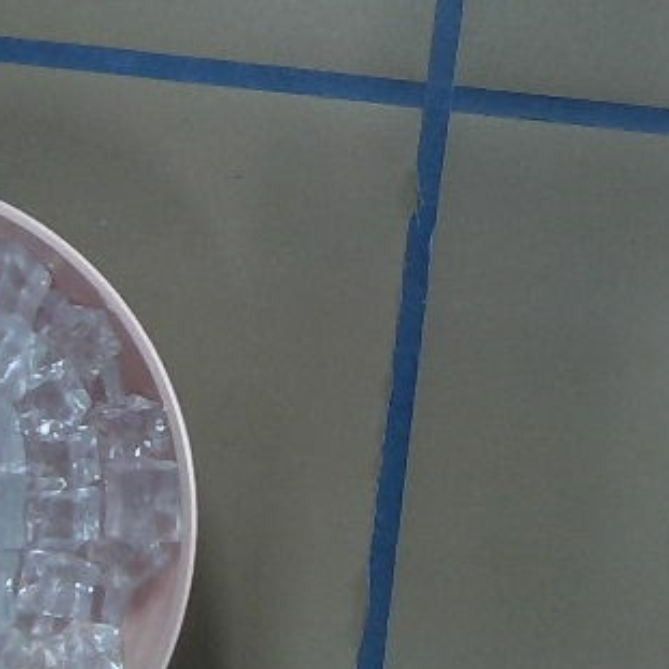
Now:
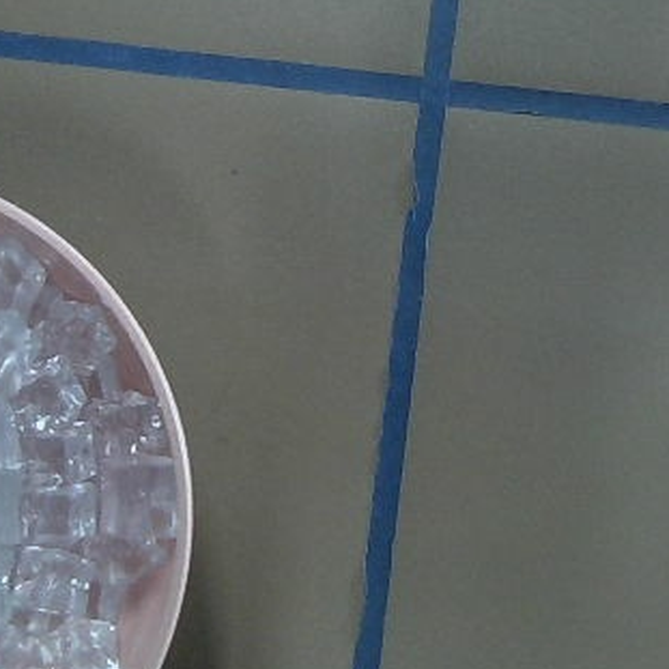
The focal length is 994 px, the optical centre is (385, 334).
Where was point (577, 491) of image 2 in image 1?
[580, 495]
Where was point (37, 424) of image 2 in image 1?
[42, 428]
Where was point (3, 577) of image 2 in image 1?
[7, 580]
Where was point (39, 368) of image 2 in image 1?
[44, 373]
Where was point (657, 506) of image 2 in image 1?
[659, 511]
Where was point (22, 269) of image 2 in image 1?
[27, 274]
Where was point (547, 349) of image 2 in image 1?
[550, 354]
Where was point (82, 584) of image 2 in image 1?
[86, 587]
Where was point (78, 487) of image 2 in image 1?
[82, 491]
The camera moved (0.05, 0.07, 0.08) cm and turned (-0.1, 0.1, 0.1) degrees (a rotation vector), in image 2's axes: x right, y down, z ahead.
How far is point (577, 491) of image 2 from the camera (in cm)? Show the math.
Same point in image 1: (580, 495)
Lens distortion: small
With the camera's turn undone = (580, 495) rotated by (0.1, -0.1, -0.1) degrees = (578, 493)
Disparity in y = 493 - 491 = 2 px, too small to triangulate
Depth ≈ 36.8 cm
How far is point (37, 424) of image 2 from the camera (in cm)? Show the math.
Same point in image 1: (42, 428)
Lens distortion: small
With the camera's turn undone = (42, 428) rotated by (0.1, -0.1, -0.1) degrees = (40, 427)
Disparity in x = 40 - 37 = 3 px, too small to triangulate
Depth ≈ 31.7 cm
